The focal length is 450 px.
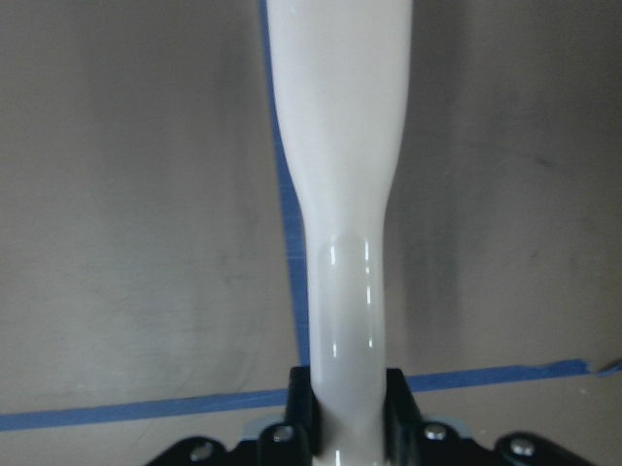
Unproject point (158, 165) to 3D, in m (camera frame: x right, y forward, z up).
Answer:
(-0.077, 0.218, 0.031)

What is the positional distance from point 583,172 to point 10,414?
0.327 meters

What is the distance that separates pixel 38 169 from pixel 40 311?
2.84 inches

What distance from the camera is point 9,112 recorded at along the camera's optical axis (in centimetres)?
21.0

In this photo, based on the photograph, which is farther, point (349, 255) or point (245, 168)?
point (245, 168)

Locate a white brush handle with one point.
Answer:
(340, 194)

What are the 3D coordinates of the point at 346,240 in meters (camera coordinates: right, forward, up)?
(0.009, 0.132, -0.003)

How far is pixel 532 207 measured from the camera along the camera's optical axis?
0.232m

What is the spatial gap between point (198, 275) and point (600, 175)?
212 millimetres

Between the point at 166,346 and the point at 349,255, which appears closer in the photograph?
the point at 349,255

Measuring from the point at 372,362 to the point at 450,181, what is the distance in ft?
0.403

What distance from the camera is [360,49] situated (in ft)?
0.406

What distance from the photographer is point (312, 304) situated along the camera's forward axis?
0.139 metres

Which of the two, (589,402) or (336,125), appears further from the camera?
(589,402)

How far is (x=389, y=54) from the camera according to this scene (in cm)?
12.6

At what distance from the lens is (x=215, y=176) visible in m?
0.221

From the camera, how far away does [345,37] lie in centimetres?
12.3

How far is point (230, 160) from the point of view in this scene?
0.720 ft
